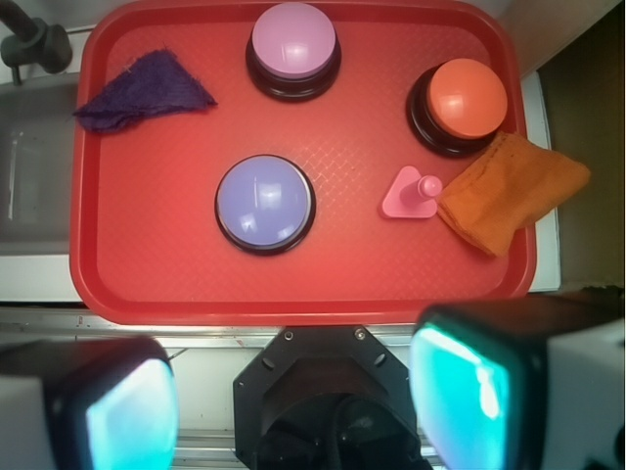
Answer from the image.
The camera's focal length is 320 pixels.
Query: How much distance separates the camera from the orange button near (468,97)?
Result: roughly 26.2 centimetres
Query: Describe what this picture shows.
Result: A view from above shows a red tray with three round, black-based buttons, a dark purple cloth, a pink triangular piece with a knob, and an orange cloth hanging over the tray's edge, with parts of a gripper at the bottom.
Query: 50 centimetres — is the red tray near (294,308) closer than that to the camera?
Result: yes
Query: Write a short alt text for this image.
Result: Round buttons, folded cloths and a small pink piece on a tray, seen from above with a gripper in view.
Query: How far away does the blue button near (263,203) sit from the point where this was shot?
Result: roughly 25.4 centimetres
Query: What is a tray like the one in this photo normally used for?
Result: Carrying or holding things
